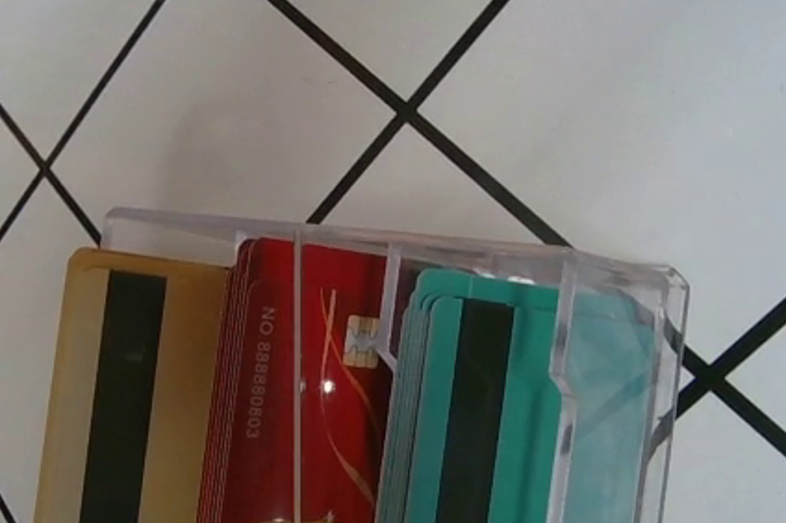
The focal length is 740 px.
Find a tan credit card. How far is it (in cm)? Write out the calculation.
Position in the image: (139, 318)
Endpoints: (44, 434), (202, 455)
Apparent size = sqrt((202 - 44)^2 + (455 - 434)^2) = 159 px
Real size ≈ 3.5 cm
Depth = focal length * real size / apparent size = 740 * 3.5 / 159 = 16.3 cm
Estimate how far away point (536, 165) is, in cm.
18.2
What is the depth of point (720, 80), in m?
0.163
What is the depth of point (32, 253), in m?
0.270
